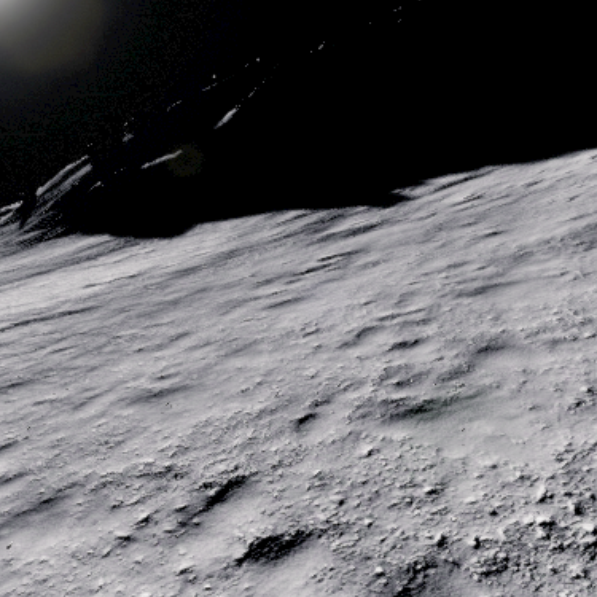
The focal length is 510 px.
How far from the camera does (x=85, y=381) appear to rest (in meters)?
9.50

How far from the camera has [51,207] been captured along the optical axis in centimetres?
5495

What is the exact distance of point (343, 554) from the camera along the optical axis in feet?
14.4

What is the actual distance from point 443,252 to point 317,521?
361 inches

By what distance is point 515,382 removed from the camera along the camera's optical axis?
636cm

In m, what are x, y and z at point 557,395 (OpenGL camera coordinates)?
(2.70, -0.96, -5.93)

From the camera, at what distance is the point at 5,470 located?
6.82 metres

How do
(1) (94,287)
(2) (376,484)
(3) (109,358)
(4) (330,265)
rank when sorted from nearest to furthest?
(2) (376,484) → (3) (109,358) → (4) (330,265) → (1) (94,287)

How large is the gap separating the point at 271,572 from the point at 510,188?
16191 millimetres

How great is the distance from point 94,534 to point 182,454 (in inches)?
52.7

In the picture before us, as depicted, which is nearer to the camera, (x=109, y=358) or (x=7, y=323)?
(x=109, y=358)

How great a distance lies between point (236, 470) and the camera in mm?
5783

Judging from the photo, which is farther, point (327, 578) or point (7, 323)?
point (7, 323)

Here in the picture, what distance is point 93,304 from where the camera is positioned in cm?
1631

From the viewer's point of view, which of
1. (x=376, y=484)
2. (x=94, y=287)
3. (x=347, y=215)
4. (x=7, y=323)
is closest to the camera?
(x=376, y=484)

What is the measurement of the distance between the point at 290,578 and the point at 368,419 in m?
2.28

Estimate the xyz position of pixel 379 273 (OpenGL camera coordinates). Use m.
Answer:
(1.86, 0.68, -12.35)

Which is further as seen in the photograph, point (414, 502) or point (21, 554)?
point (21, 554)

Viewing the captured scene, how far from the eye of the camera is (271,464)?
577 centimetres

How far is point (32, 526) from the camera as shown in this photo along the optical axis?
5.54 metres

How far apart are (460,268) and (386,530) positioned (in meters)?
7.64

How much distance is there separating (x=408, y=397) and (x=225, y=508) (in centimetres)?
256

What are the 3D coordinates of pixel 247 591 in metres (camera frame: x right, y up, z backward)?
(-0.42, -2.17, -4.22)
